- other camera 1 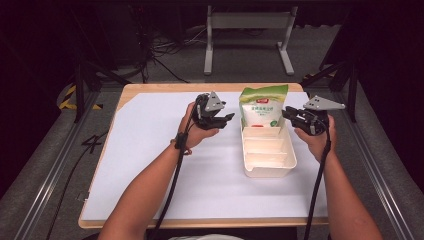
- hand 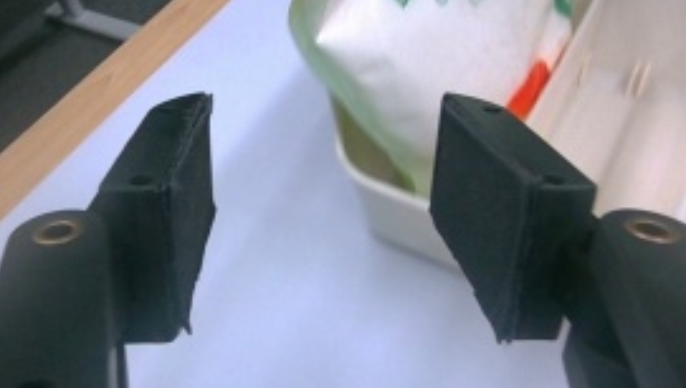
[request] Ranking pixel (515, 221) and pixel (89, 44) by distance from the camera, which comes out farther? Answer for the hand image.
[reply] pixel (89, 44)
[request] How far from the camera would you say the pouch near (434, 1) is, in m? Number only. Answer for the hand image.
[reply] 0.175
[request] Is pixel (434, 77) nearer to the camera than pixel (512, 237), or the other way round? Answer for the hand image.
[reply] pixel (512, 237)
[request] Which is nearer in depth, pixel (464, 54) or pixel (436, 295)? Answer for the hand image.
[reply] pixel (464, 54)
